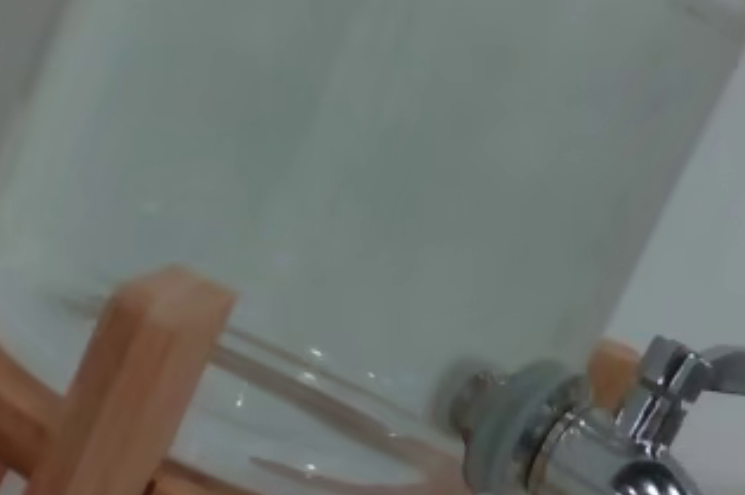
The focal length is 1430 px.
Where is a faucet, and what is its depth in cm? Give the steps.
Position in the image: (545, 446)
Opposite edges: (439, 405), (697, 487)
Size in the image = √((697 - 439)² + (487 - 405)²) = 271 px
True size ≈ 5.3 cm
Depth = focal length · true size / size in the image = 1430 · 5.3 / 271 = 28.0 cm
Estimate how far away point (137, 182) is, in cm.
29.6
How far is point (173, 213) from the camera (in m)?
0.29
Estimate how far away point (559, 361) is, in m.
0.30
